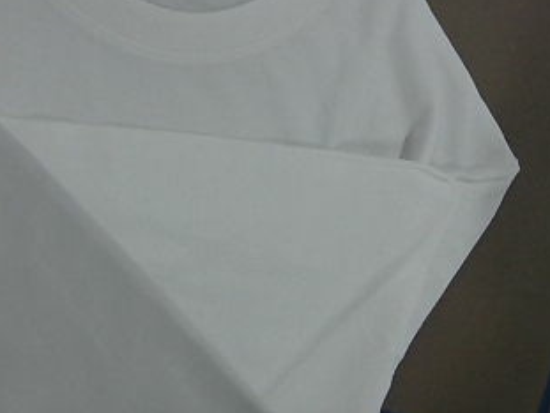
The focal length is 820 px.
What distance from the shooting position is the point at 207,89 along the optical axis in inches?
16.21

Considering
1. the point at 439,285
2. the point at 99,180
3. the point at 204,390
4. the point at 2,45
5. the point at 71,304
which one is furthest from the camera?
the point at 439,285

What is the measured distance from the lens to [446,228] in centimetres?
48.6

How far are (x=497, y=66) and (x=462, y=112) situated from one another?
0.140ft

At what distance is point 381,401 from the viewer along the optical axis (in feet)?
1.540

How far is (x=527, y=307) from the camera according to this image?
0.535m

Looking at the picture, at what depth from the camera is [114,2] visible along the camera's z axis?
0.385 m

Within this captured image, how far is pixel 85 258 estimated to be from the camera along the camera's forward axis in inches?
10.39

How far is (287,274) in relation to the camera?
1.447 feet

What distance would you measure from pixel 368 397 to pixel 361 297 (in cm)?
5.7

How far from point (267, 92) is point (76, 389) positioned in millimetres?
222

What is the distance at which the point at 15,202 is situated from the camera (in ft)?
0.932

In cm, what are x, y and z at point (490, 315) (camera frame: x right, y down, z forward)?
(13.8, 7.0, 52.0)

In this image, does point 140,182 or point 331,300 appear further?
point 331,300

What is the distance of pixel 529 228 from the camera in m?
0.528

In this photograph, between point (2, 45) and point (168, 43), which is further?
point (168, 43)

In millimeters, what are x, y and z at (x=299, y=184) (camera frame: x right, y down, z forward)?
(13, -12, 440)

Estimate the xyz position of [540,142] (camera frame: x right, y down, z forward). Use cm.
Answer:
(17.3, -4.2, 52.5)

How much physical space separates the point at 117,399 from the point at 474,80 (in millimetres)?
332

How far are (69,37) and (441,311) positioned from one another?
0.270 meters

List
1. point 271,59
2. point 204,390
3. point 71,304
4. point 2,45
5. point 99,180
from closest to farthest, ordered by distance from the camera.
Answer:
point 204,390 < point 71,304 < point 2,45 < point 99,180 < point 271,59

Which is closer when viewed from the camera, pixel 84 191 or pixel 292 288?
pixel 84 191

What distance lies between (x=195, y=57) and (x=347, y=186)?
0.111m
